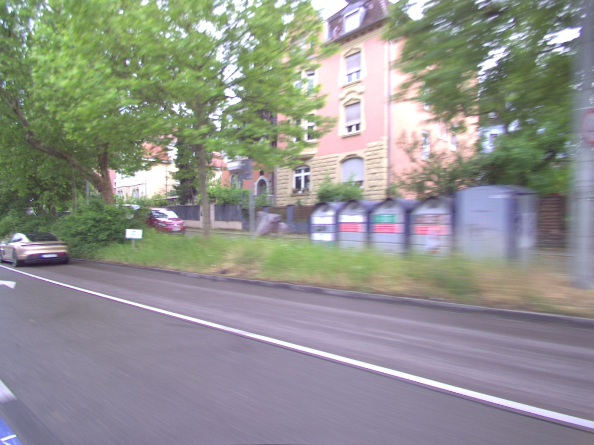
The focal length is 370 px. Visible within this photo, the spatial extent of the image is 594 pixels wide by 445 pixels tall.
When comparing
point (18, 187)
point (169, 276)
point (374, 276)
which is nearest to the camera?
point (374, 276)

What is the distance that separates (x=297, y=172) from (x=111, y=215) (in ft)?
46.3

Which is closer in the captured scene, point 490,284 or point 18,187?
point 490,284

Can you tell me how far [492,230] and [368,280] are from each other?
2.62 m

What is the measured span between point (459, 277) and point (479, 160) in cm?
1168

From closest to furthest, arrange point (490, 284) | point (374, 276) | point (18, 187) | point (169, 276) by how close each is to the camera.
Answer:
point (490, 284)
point (374, 276)
point (169, 276)
point (18, 187)

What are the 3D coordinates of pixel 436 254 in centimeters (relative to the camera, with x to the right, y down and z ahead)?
(275, 63, 757)

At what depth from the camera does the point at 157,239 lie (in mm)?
15141

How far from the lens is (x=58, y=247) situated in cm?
1386

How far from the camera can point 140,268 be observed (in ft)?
42.2

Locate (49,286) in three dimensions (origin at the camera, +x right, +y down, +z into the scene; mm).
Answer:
(-6543, 1643, 9387)

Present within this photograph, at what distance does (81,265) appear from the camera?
1511 cm

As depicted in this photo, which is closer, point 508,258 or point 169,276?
point 508,258

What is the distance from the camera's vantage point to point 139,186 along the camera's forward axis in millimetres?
49666

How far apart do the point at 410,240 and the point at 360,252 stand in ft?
4.20

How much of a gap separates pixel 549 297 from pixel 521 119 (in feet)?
14.7

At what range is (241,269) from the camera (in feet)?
33.5

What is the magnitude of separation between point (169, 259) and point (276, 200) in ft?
72.2

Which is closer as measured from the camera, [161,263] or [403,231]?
[403,231]

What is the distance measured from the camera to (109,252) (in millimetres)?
15375

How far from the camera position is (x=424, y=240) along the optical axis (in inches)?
341

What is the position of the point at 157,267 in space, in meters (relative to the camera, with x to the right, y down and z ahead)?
(-4.78, 1.50, 12.39)

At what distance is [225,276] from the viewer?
988 cm
